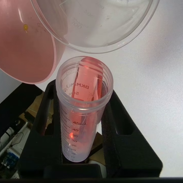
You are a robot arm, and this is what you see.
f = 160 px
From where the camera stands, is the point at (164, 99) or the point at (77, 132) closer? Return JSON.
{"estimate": "point at (77, 132)"}
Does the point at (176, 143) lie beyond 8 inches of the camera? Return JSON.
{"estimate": true}
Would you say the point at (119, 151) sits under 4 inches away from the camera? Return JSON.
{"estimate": true}
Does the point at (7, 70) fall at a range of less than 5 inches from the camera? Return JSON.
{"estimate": false}
